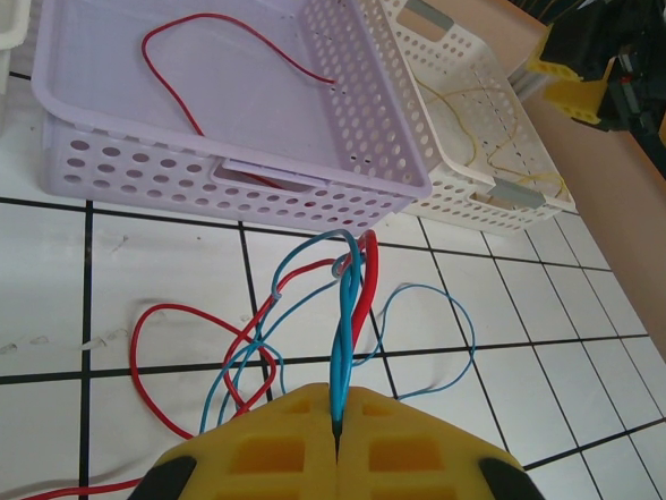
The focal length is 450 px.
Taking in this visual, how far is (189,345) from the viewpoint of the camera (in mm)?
259

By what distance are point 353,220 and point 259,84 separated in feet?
0.555

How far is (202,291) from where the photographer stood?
0.281 meters

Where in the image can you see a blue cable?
[341,346]

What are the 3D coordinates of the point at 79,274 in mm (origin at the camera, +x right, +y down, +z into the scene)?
(-140, 14, 244)

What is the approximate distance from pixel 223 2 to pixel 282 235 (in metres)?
0.278

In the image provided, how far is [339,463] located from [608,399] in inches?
20.64

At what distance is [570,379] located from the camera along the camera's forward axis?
0.459 m

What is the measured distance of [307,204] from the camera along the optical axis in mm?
319

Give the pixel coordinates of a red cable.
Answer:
(372,271)

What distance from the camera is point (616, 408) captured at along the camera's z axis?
47.9 cm

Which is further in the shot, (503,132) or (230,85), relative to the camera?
(503,132)

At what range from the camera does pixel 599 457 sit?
418 millimetres

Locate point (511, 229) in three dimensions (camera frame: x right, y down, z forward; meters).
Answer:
(0.205, -0.023, 0.517)

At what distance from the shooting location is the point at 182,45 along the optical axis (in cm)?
38.5

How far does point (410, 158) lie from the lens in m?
0.349

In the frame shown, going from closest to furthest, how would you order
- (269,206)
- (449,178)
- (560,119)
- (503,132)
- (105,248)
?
1. (105,248)
2. (269,206)
3. (449,178)
4. (503,132)
5. (560,119)

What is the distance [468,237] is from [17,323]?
41.1 cm

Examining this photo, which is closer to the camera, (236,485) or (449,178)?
(236,485)
